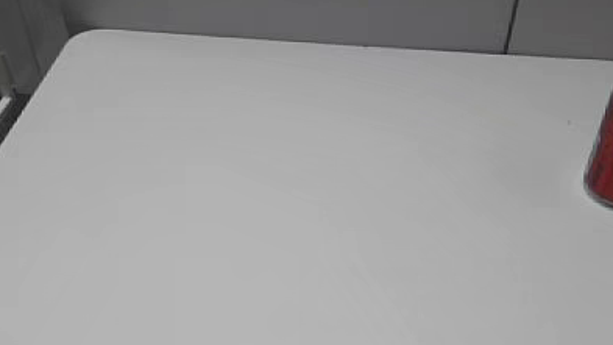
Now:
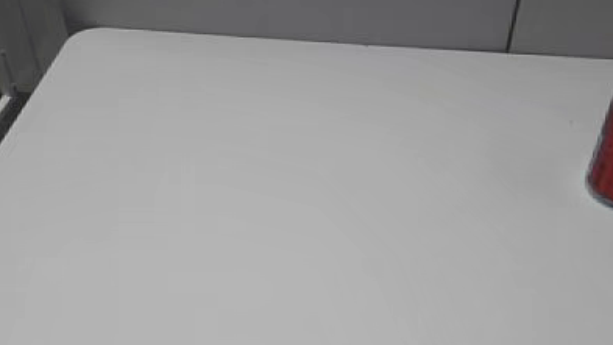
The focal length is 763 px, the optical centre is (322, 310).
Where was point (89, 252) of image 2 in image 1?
[89, 253]
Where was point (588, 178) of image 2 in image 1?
[586, 179]
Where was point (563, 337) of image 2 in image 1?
[561, 337]
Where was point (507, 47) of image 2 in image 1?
[505, 48]
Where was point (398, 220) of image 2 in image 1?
[396, 221]
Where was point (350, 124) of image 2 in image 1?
[348, 125]
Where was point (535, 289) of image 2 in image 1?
[533, 289]
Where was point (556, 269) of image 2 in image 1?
[553, 269]
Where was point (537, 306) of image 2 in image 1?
[534, 306]
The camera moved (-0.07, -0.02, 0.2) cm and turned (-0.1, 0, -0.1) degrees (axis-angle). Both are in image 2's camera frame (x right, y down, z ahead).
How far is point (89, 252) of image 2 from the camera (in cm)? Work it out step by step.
Match in image 1: (89, 253)
Lens distortion: small
With the camera's turn undone = (89, 253) rotated by (0.1, 0, 0.1) degrees = (89, 251)
Shift in y = 251 - 252 = -1 px, too small to triangulate
Depth by eye ≈ 49.9 cm
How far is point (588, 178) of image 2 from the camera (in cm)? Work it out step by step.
Match in image 1: (586, 179)
Lens distortion: small
With the camera's turn undone = (586, 179) rotated by (0.1, 0, 0.1) degrees = (586, 178)
Shift in x = 586 - 588 = -2 px, too small to triangulate
Depth by eye ≈ 55.0 cm
